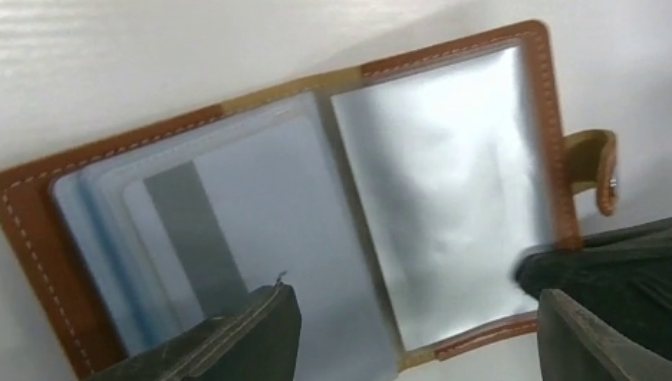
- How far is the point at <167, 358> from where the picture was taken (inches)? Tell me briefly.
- From the lens, the point at <167, 358> is about 4.0 inches away.
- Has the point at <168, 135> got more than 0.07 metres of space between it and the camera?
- yes
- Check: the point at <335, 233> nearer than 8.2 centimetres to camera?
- no
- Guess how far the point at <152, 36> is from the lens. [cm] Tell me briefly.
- From the viewpoint of this photo, the point at <152, 36> is 16.9 centimetres away.
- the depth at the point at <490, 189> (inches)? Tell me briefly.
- Looking through the camera, the point at <490, 189> is about 7.7 inches away.
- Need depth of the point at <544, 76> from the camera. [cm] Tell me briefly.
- Measured from the camera, the point at <544, 76> is 19.7 centimetres away.
